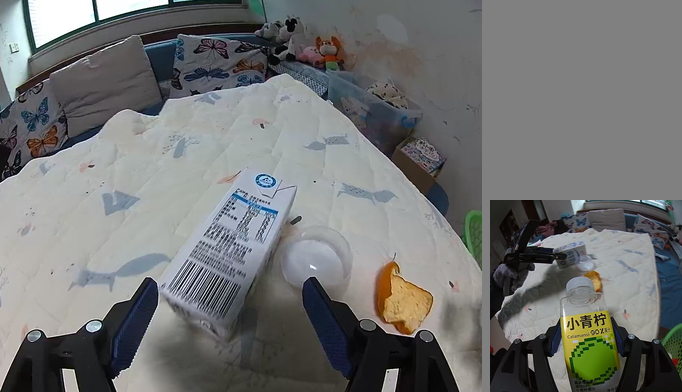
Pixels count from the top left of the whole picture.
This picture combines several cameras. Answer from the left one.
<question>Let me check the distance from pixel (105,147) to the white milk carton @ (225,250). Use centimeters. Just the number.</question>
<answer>29.8</answer>
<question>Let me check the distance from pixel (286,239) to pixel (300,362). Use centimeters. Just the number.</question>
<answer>10.8</answer>
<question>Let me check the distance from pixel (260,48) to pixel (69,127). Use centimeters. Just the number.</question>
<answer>129.2</answer>
